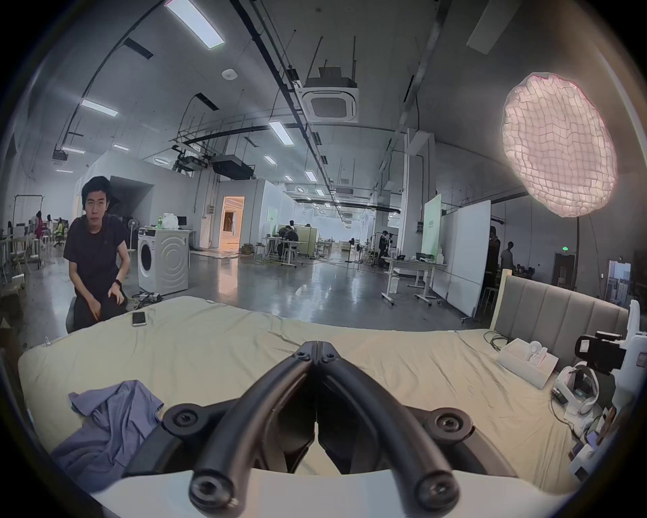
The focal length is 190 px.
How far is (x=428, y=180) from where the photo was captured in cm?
532.6

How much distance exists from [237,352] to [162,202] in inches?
287.19

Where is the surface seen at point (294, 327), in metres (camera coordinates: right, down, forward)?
(-0.136, 0.317, 0.860)

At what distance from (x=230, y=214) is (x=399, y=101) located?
731.4cm

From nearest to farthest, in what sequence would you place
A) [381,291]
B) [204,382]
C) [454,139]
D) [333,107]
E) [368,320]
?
[204,382]
[368,320]
[333,107]
[381,291]
[454,139]

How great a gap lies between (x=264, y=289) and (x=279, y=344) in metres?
2.618

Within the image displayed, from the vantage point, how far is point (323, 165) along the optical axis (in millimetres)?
7273

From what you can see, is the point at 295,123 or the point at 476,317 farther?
the point at 295,123

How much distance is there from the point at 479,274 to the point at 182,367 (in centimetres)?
324.6

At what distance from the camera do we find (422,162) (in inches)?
209.88

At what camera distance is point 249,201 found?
693.2cm

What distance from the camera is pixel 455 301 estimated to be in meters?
2.812

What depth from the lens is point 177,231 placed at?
201.5 cm

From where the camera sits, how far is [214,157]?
5423 millimetres

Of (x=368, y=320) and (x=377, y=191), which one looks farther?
(x=377, y=191)

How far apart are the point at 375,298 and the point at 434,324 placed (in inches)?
48.97

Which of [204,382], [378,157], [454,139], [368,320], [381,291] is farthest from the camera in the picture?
[378,157]

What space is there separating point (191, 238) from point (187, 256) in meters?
5.310

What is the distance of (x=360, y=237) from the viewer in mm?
7151

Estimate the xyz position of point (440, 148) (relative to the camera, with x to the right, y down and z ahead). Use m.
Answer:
(4.192, -3.979, 5.275)

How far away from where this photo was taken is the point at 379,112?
173.72 inches

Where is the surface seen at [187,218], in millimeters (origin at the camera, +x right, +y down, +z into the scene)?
(-5470, -1656, 6321)

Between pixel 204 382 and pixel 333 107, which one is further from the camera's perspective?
pixel 333 107
